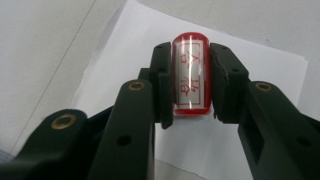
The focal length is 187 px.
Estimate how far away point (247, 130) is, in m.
0.079
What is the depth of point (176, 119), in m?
0.135
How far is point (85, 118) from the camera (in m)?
0.064
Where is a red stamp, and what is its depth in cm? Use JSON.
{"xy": [191, 76], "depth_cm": 10.3}
